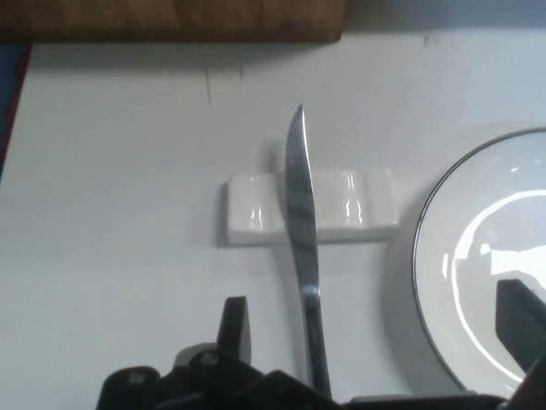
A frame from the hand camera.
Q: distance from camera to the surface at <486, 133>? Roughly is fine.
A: 374mm from the camera.
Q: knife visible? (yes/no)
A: Yes
